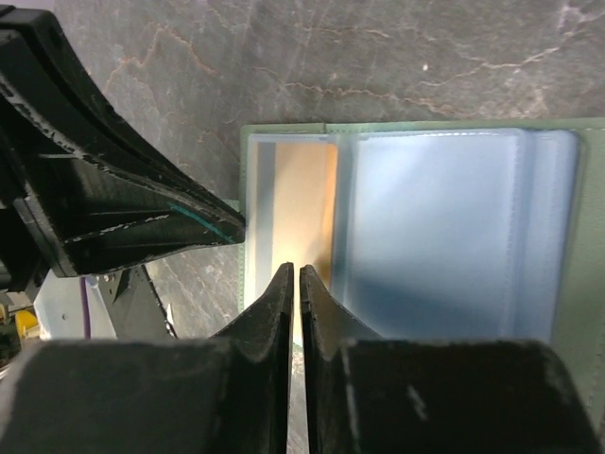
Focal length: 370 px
Along the viewing direction, how far away is the point at (185, 235)? Measure in m.
=> Approximately 0.181 metres.
depth check: the point at (18, 92) beyond the point at (263, 416)? True or false?
=> True
Compute the depth of the point at (534, 27) in camera coordinates. Measure in m.
=> It's 0.098 metres away.
Depth estimate for the point at (578, 188), please. Measure in m.
=> Its depth is about 0.095 metres.
Quick one: depth of the point at (378, 227)? Measure in m.
=> The point at (378, 227) sits about 0.130 metres away.
